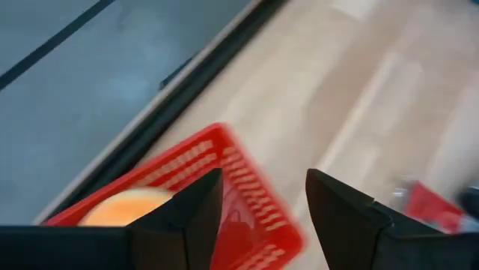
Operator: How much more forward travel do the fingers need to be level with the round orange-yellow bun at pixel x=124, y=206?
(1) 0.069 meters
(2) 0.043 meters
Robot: 2
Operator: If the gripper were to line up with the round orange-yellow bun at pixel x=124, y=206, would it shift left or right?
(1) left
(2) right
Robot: 1
